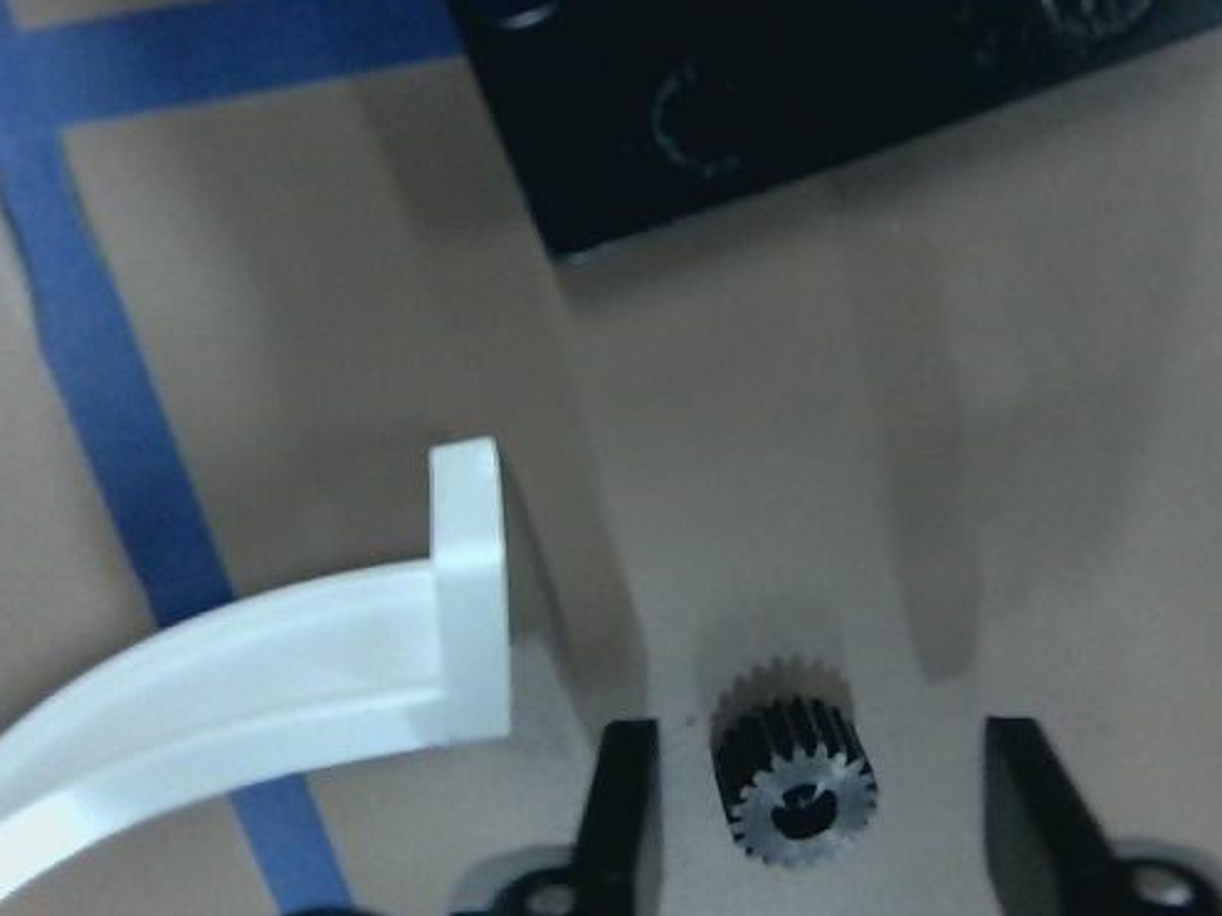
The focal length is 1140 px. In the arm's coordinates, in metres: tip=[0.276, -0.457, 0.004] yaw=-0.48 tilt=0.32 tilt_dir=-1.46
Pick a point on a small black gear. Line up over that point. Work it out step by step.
Small black gear: pixel (801, 791)
Spot straight below the gripper: (821, 784)
Offset right in the picture ≈ -0.002 m
Offset up in the picture ≈ -0.002 m
Picture right, in the arm's axes = (cos(yaw), sin(yaw)) = (cos(-0.48), sin(-0.48)) = (0.887, -0.462)
Picture up, in the arm's axes = (-sin(yaw), cos(yaw)) = (0.462, 0.887)
Move = offset right * picture right + offset up * picture up = -0.002 * (0.887, -0.462) + (-0.002) * (0.462, 0.887) = (-0.003, -0.001) m
Goal = tip + move = (0.276, -0.457) + (-0.003, -0.001) = (0.273, -0.458) m
Length of the move = sqrt((-0.003)^2 + (-0.001)^2) = 0.003 m
Already lined up (within 0.02 m)? 0.003 < 0.02, so yes
